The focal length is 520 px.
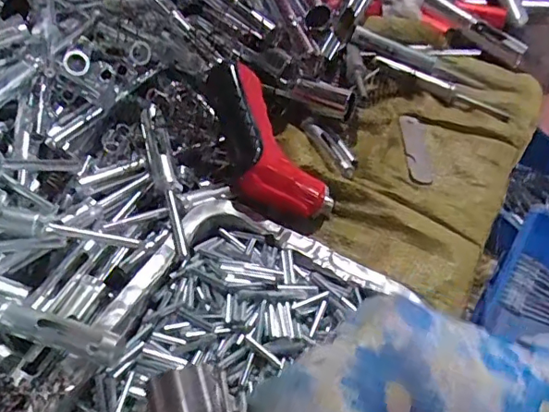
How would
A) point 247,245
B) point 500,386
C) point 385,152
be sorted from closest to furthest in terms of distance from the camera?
point 500,386, point 247,245, point 385,152

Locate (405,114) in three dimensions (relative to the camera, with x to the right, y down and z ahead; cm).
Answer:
(12.4, -8.7, 50.0)

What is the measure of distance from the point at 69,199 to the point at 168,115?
10.5 cm

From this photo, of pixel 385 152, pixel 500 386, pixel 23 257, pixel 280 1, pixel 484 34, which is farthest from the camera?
pixel 484 34

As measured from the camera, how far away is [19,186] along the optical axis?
0.35m

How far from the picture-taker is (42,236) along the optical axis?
0.32 meters

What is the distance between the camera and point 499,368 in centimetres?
17.7

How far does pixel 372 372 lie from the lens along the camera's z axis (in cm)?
16.0

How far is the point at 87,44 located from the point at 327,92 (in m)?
0.20

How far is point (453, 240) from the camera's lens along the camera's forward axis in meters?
0.40

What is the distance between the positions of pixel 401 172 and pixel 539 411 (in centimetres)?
30.1

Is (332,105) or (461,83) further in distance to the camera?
(461,83)

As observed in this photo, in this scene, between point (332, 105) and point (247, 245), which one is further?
point (332, 105)

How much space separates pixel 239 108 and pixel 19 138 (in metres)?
0.16

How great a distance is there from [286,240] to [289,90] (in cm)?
15.9

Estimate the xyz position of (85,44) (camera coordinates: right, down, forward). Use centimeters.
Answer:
(-15.4, -13.2, 42.7)

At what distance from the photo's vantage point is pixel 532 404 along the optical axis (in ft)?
0.57

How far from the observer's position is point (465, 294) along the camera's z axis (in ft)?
1.23

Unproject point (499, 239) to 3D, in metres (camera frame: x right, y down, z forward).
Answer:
(0.458, 0.069, 1.074)

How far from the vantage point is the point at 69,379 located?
0.29 metres

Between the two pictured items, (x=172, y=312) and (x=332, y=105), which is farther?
(x=332, y=105)

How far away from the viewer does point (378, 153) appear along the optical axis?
451 millimetres

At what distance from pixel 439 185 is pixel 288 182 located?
0.477 ft
